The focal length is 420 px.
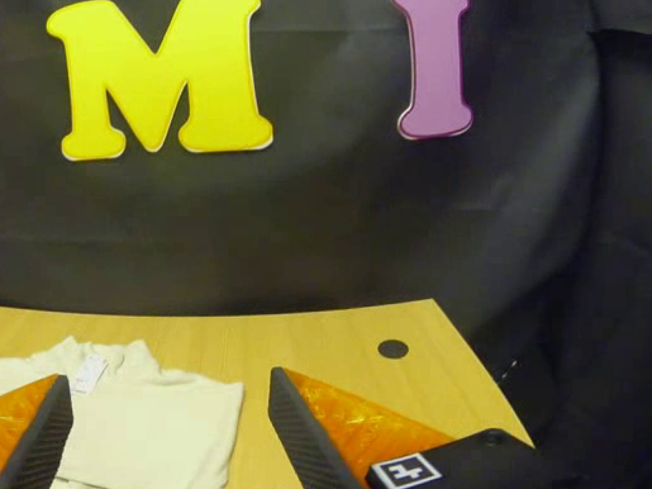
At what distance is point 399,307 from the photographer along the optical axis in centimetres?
86.2

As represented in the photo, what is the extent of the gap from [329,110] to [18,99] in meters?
0.569

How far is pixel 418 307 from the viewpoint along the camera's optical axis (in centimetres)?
86.4

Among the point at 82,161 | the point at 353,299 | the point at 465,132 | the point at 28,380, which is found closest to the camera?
the point at 28,380

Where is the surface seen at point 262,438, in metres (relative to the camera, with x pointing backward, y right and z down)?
(-0.507, -0.060, 0.306)

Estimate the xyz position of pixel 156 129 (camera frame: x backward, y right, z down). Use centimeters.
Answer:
(-61.8, -28.0, -22.1)

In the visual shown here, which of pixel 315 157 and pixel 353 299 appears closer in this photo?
pixel 315 157

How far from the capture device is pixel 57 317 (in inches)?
27.21

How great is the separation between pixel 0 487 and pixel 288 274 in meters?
0.733

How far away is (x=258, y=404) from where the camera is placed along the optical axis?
0.573 m

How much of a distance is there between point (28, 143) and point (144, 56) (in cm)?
28.8

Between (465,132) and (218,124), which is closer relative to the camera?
(218,124)

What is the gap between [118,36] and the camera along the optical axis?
53.8 centimetres

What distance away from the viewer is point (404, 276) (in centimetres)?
85.1

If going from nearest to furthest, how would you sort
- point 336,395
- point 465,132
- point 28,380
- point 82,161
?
point 336,395
point 28,380
point 82,161
point 465,132

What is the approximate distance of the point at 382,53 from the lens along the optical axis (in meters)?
0.648

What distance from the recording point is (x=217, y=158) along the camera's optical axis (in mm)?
663

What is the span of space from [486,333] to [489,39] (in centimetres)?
74.8

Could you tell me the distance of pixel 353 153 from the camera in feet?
2.330

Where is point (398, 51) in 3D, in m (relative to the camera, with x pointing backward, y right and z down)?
(-0.651, 0.158, -0.371)

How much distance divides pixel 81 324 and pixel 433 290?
741 millimetres

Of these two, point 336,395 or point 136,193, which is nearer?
point 336,395

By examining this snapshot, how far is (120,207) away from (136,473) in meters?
0.515
